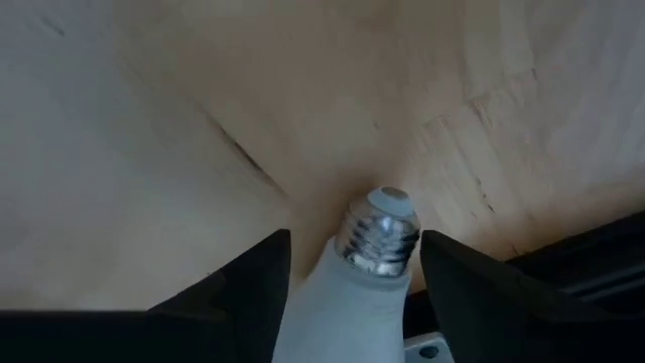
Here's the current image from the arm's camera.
Question: How much up-down offset separates the small white lightbulb at 343,308 from the TCP's approach line in the tool frame in inches? Just the number. Positive means down.
Answer: +1.3

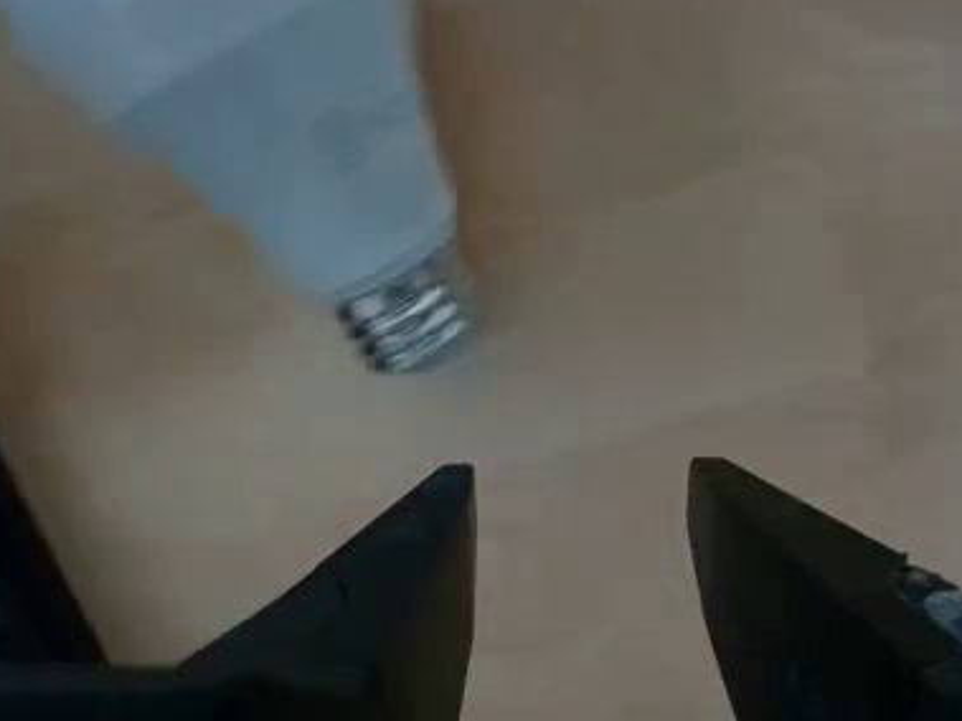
Question: How much up-down offset separates the lightbulb at 257,79 from the TCP's approach line in the tool frame in inches? Just the number. Positive means down.
Answer: -2.0

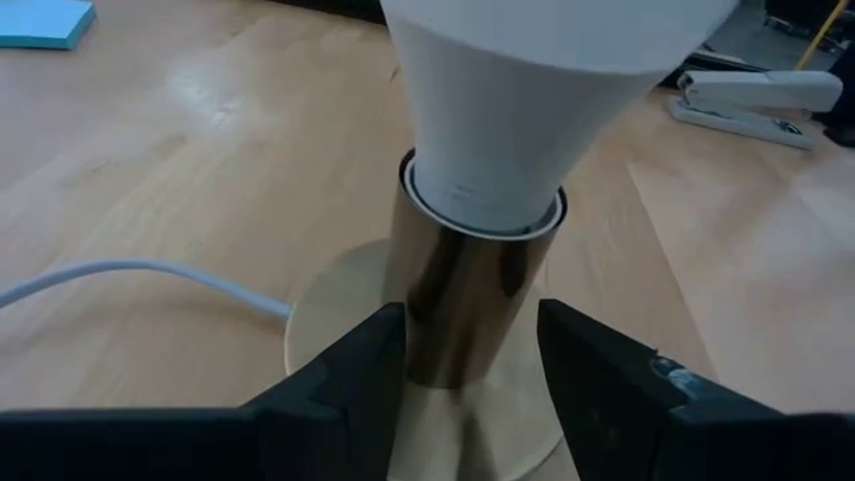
Question: How much up-down offset separates the brass socket tube at 466,293 from the TCP's approach line in the tool frame in inches? Just the number. Use signs: + is down.
Answer: -0.4

